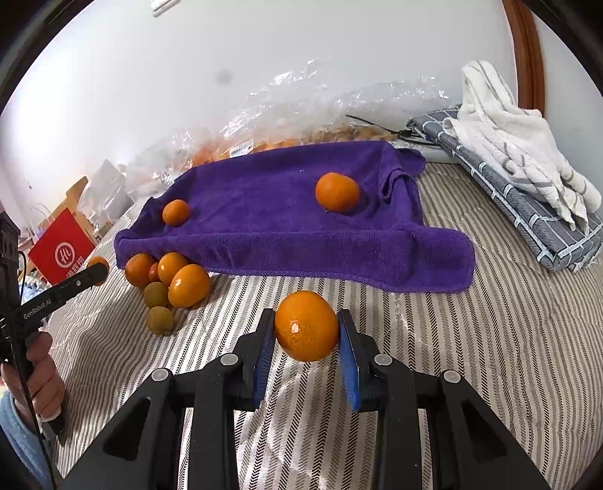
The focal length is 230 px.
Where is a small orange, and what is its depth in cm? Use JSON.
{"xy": [306, 327], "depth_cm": 10.0}
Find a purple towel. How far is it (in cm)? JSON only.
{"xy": [256, 220], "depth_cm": 24.7}
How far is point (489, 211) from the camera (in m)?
0.193
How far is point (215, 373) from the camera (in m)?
0.068
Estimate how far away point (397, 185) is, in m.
0.190
